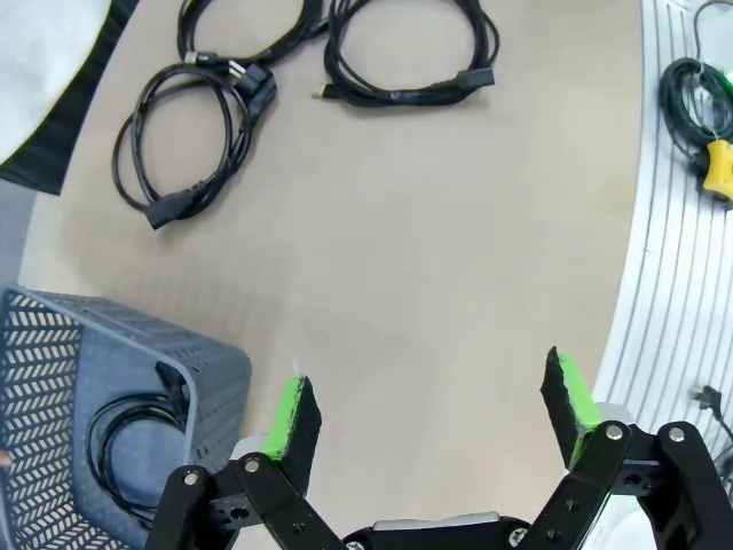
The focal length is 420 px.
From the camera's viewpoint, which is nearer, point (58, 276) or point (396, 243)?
point (396, 243)

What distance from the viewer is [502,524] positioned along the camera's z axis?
7.0cm

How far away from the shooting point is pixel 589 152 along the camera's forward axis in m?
0.339

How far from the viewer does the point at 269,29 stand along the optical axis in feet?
1.210

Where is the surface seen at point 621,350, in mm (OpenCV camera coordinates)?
(327, 88, 464)

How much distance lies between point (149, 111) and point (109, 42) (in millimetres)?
147

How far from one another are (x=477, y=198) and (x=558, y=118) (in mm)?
118

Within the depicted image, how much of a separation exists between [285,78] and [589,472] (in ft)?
1.301

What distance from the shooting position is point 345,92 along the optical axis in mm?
347

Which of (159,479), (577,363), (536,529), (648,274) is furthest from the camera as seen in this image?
(648,274)

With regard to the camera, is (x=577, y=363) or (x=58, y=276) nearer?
(x=577, y=363)

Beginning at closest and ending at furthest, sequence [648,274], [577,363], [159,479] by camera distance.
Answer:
[577,363], [159,479], [648,274]

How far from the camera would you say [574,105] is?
0.341 metres

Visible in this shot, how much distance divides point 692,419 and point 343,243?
1.823 ft

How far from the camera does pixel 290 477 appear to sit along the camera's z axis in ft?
0.339

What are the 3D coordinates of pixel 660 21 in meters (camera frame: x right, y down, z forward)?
(0.476, -0.424, 0.455)

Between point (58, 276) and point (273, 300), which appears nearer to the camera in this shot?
point (273, 300)

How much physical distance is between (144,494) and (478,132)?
49.8 cm

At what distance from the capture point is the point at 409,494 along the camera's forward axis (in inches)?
13.50

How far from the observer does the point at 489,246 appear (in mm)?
345

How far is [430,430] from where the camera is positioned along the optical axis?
344 millimetres

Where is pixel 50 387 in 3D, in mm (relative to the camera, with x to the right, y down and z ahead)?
(-329, 110, 332)

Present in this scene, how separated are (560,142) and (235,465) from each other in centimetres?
36.9
